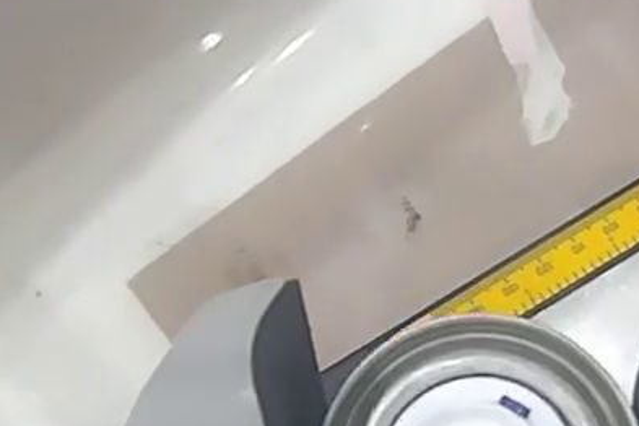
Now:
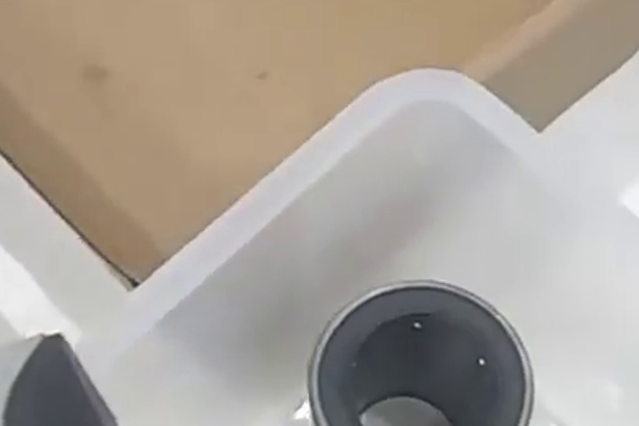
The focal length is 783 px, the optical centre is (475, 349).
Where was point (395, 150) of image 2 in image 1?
out of view
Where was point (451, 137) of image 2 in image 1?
out of view
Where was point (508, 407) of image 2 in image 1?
out of view
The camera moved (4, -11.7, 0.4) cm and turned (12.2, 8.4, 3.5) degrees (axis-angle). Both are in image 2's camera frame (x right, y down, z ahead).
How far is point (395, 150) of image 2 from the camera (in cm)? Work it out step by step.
In image 1: out of view, so can't triangulate
Estimated depth ~ 18.0 cm
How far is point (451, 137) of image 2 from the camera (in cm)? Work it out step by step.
In image 1: out of view, so can't triangulate
Estimated depth ~ 18.4 cm
